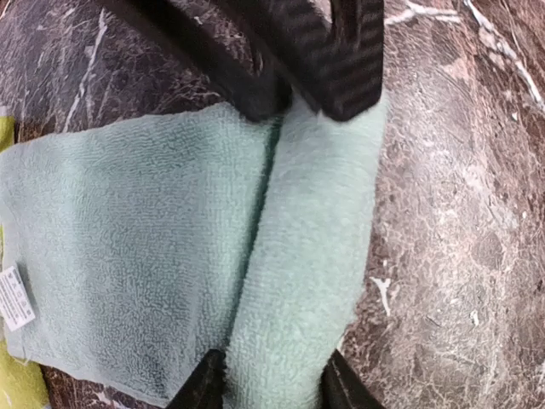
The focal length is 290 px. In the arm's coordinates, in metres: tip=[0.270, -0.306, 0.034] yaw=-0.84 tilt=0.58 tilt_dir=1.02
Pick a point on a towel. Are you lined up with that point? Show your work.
Towel: at (134, 221)
Where the gripper would land: (272, 360)
Gap right in the image ≈ -0.056 m
Gap up in the image ≈ 0.050 m
Image right, in the arm's axes = (cos(yaw), sin(yaw)) = (cos(-0.84), sin(-0.84)) = (0.667, -0.745)
Image up, in the arm's axes = (-sin(yaw), cos(yaw)) = (0.745, 0.667)
Move = gap right × image right + gap up × image up = -0.056 × (0.667, -0.745) + 0.050 × (0.745, 0.667) = (0.000, 0.075) m
New position = tip + move = (0.270, -0.306) + (0.000, 0.075) = (0.270, -0.231) m
Distance to move = √(0.000² + 0.075²) = 0.075 m
Lined up (within 0.02 m)? 0.075 ≥ 0.02, so no
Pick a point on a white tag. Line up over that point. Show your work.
White tag: at (18, 298)
Where the gripper would land: (272, 360)
Gap right in the image ≈ -0.140 m
Gap up in the image ≈ 0.007 m
Image right, in the arm's axes = (cos(yaw), sin(yaw)) = (cos(-0.84), sin(-0.84)) = (0.667, -0.745)
Image up, in the arm's axes = (-sin(yaw), cos(yaw)) = (0.745, 0.667)
Move = gap right × image right + gap up × image up = -0.140 × (0.667, -0.745) + 0.007 × (0.745, 0.667) = (-0.088, 0.109) m
New position = tip + move = (0.270, -0.306) + (-0.088, 0.109) = (0.182, -0.197) m
Distance to move = √((-0.088)² + 0.109²) = 0.140 m
Lined up before the move (within 0.02 m)? 0.140 ≥ 0.02, so no
